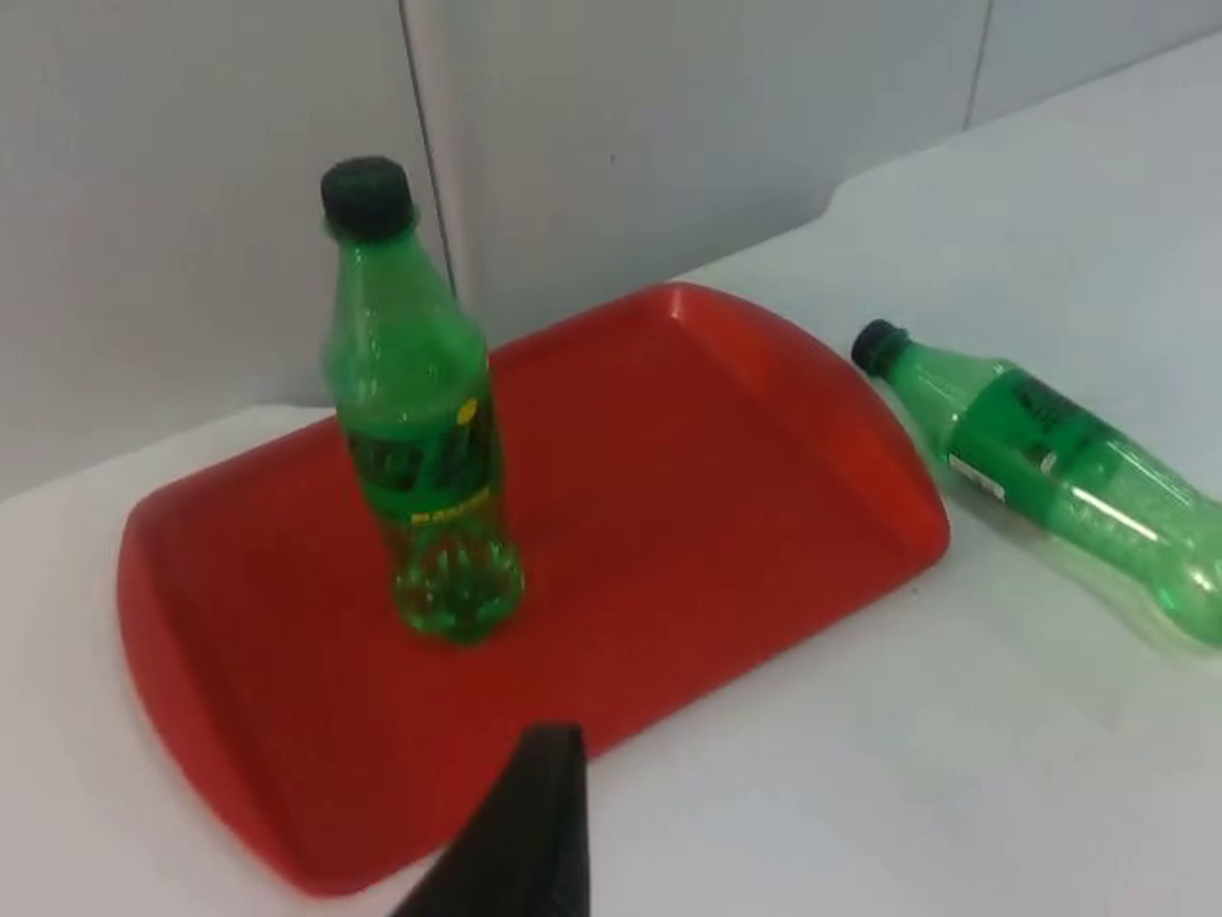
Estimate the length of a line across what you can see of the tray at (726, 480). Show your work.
True span ~ 38.7 cm
Edges: (164, 745), (843, 359)
Apparent span = sqrt((843 - 164)**2 + (745 - 359)**2) = 781 px
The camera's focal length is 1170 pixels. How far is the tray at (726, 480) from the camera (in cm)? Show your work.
Distance from the camera = focal length * true span / apparent span = 1170 * 38.7 / 781 = 58.0 cm
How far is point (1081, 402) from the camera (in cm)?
65.8
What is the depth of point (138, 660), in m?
0.519
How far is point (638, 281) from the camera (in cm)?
76.6
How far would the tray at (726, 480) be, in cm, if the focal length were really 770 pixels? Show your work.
Distance from the camera = focal length * true span / apparent span = 770 * 38.7 / 781 = 38.2 cm
